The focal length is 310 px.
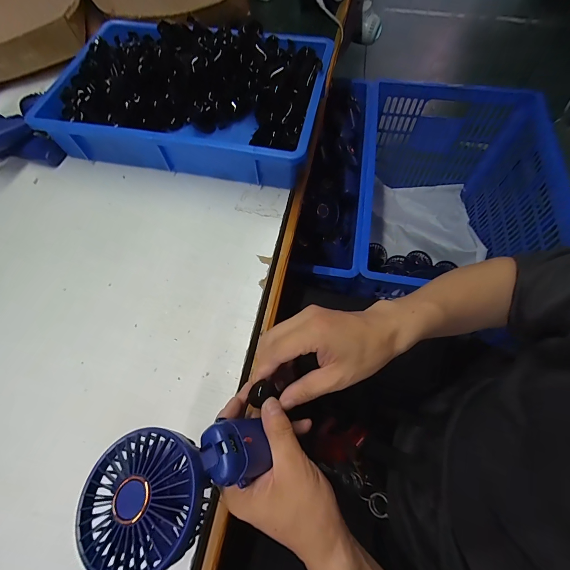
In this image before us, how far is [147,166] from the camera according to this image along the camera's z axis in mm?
515

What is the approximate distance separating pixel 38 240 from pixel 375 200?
1.06 metres

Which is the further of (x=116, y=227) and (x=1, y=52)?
(x=1, y=52)

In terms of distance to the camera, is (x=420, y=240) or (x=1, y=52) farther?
(x=420, y=240)

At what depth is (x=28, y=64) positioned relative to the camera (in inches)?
24.23

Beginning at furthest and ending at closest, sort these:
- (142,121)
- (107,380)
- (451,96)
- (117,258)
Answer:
(451,96), (142,121), (117,258), (107,380)

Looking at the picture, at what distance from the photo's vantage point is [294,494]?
22.9 cm

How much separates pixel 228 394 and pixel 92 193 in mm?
407

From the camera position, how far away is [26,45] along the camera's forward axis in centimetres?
59.4

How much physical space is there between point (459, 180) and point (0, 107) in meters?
1.41

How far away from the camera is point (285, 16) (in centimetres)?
82.9

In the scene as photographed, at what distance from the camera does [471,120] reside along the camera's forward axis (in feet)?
3.33

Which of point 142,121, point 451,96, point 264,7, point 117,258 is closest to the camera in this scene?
point 117,258

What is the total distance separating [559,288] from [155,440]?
15.68 inches

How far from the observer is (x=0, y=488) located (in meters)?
0.33

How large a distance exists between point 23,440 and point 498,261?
593 mm

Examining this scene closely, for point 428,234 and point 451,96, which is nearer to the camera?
point 451,96

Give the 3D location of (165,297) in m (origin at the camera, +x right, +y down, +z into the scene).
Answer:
(-0.162, 0.017, 0.414)

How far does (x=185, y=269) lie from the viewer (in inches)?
16.92

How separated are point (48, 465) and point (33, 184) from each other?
0.44 metres

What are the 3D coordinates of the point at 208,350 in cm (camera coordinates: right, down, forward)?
(-9.4, 8.1, 37.7)

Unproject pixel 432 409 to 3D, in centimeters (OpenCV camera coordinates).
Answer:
(19.8, 16.7, 40.9)

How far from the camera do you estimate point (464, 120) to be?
39.99 inches
